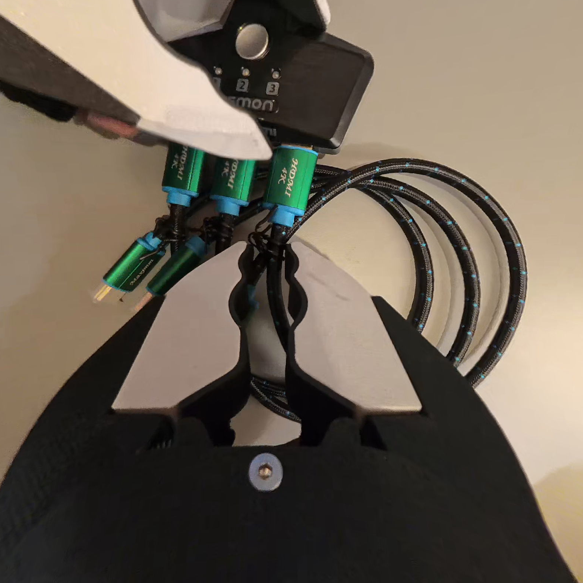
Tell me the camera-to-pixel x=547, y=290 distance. 6.5 inches
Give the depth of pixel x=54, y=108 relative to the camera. 4.5 inches
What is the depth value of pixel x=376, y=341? 3.2 inches
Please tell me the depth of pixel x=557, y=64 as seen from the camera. 5.8 inches
